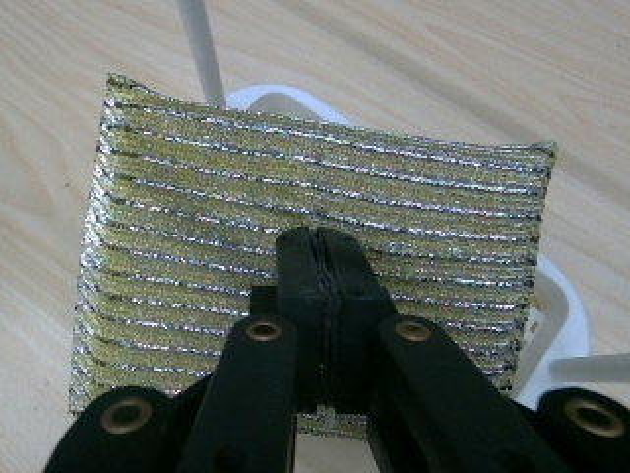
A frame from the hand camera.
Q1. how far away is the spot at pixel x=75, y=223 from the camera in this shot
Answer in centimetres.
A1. About 18.6 cm.

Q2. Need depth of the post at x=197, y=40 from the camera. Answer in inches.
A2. Looks like 5.2 in.

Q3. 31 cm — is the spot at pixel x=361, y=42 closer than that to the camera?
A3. yes

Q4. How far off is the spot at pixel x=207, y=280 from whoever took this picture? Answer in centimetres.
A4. Looks like 11.7 cm.

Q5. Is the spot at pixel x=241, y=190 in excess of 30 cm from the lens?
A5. no

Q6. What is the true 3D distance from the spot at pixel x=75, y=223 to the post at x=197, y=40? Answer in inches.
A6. It comes to 4.2 in.

